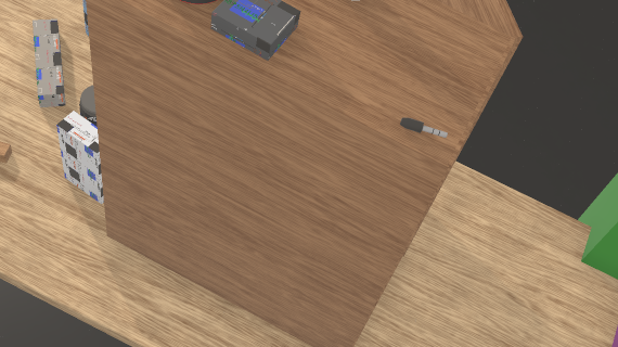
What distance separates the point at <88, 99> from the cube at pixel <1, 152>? 0.20 m.
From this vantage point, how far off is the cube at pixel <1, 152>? 1.55 m.
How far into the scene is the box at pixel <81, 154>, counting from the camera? 1.45 m.
